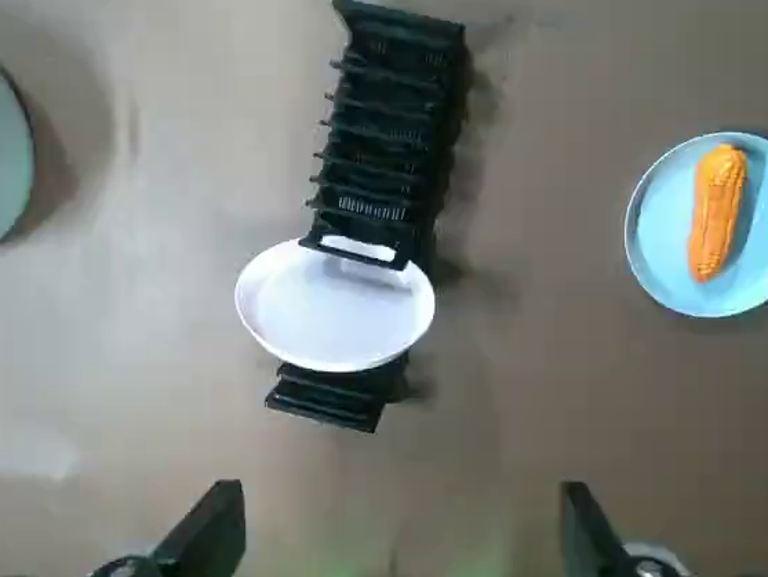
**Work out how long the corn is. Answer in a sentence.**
My estimate is 13.3 cm.

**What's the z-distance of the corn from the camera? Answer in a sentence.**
I'd estimate 49.7 cm.

